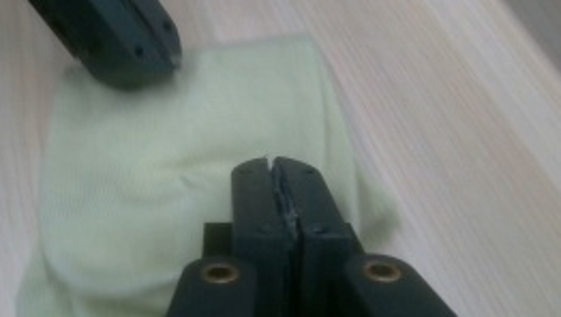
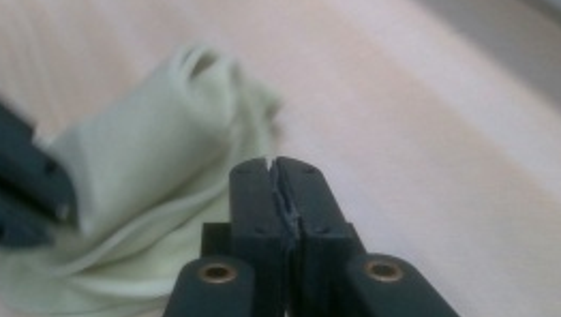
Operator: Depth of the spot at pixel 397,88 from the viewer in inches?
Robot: 6.6 inches.
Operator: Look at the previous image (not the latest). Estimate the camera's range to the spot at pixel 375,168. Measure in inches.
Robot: 5.7 inches.
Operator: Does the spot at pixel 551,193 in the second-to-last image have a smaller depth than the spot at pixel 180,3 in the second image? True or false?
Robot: True.
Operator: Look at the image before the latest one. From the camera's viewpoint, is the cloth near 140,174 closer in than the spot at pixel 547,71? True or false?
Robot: True.
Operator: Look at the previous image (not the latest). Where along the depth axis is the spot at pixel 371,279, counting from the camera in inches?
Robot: 2.5 inches.
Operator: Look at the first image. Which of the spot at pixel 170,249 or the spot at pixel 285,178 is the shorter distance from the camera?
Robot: The spot at pixel 285,178.
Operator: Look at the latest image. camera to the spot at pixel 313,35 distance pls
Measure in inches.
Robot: 7.2 inches.
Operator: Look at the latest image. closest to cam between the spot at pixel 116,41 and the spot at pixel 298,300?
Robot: The spot at pixel 298,300.
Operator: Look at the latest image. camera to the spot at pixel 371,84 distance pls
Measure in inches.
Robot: 6.6 inches.
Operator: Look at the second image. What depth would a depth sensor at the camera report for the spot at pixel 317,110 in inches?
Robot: 6.4 inches.
